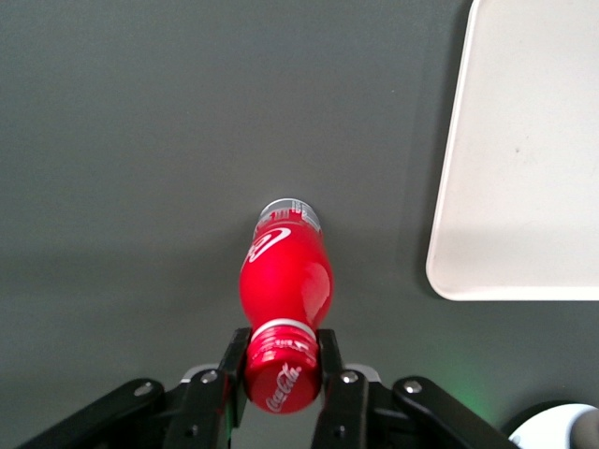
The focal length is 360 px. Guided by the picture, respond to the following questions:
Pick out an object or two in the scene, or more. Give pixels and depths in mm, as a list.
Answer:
- bottle (284,272): 182 mm

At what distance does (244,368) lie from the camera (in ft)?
0.443

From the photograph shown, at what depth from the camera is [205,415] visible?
0.088 m

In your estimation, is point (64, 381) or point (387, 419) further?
point (64, 381)

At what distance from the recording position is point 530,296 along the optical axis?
0.359 meters

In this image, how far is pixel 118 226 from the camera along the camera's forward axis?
0.944ft

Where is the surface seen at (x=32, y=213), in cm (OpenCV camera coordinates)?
(-21.0, -0.9, 27.6)

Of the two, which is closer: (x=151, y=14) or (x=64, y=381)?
(x=151, y=14)

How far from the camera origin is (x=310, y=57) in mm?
269

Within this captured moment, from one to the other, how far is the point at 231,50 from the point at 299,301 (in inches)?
7.64

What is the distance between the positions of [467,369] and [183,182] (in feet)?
1.109

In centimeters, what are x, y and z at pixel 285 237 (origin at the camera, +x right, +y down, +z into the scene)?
(-1.0, 0.7, 20.9)

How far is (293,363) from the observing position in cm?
12.8

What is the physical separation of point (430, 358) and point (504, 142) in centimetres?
22.0

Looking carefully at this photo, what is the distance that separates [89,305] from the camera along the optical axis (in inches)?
11.98

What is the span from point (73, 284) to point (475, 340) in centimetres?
38.1

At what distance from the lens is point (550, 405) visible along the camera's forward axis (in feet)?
1.333

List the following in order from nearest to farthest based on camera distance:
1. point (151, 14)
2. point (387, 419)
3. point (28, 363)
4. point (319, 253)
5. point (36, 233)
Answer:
point (387, 419) < point (319, 253) < point (151, 14) < point (36, 233) < point (28, 363)
